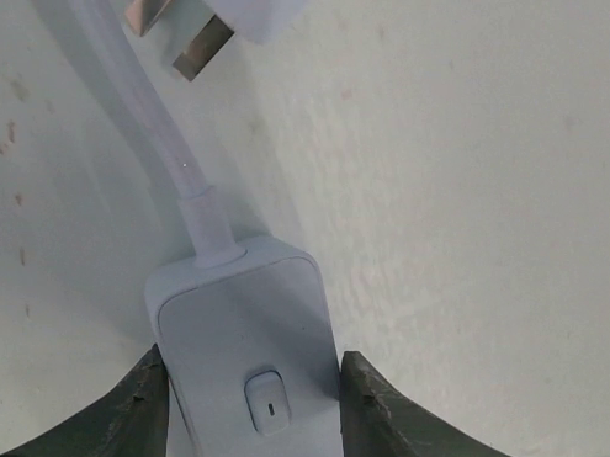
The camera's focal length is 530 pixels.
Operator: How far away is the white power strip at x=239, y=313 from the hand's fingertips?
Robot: about 0.023 meters
